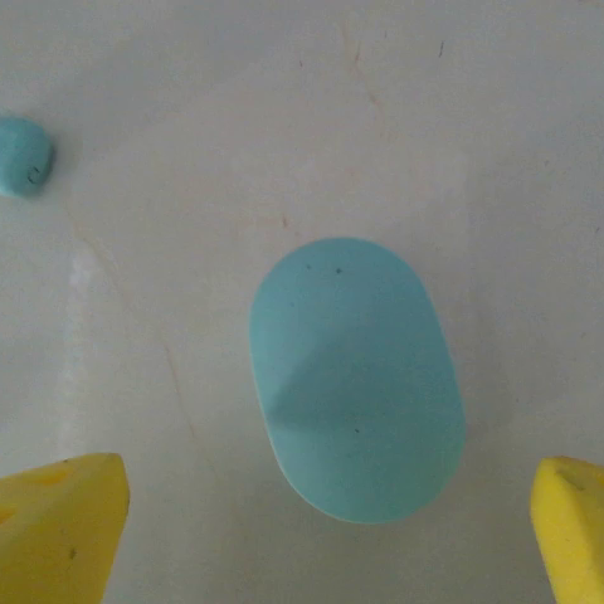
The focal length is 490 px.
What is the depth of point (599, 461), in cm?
11.6
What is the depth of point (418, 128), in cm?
13.2
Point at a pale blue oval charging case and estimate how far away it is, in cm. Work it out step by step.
Pixel: (357, 379)
Endpoints: (316, 242), (394, 520)
Apparent size = √((394 - 316)² + (520 - 242)²) = 289 px
True size ≈ 5.8 cm
Distance = focal length · true size / apparent size = 490 · 5.8 / 289 = 9.8 cm
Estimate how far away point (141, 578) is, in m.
0.119
